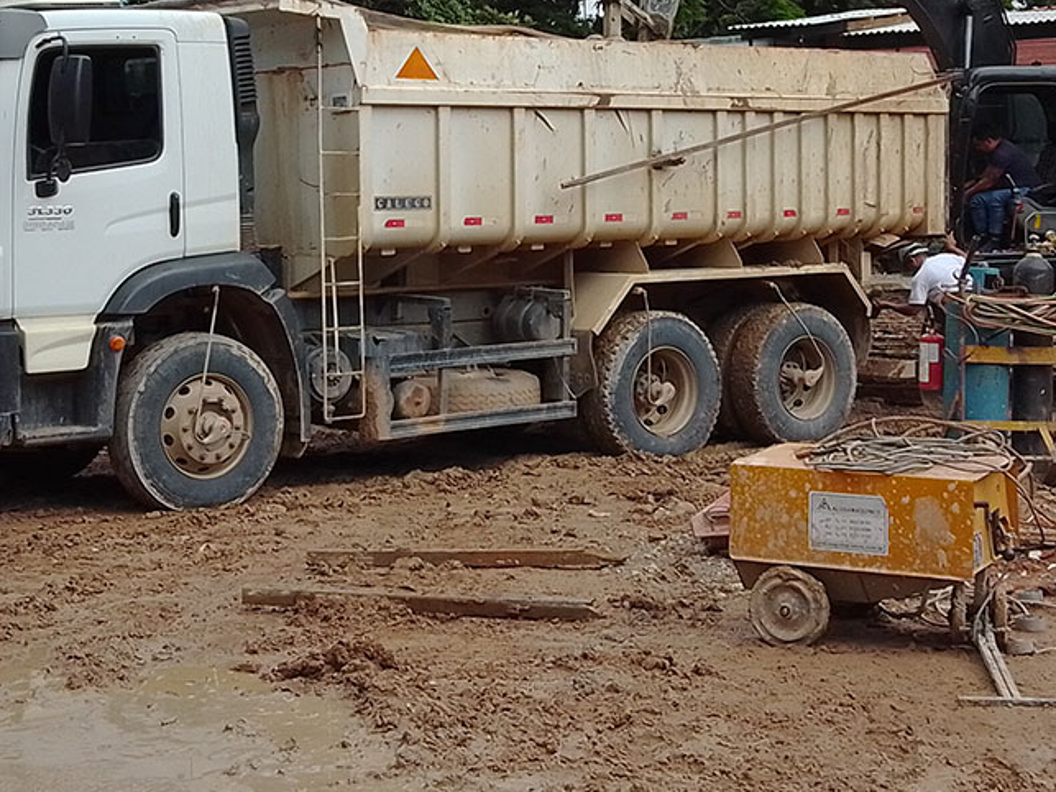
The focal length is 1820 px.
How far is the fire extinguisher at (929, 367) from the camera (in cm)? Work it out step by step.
Edges: (930, 331), (929, 393)
Real span ~ 37.6 cm
Span in the image = sqrt((930 - 929)**2 + (393 - 331)**2) = 62 px
Depth = focal length * real span / span in the image = 1820 * 37.6 / 62 = 1103.7 cm
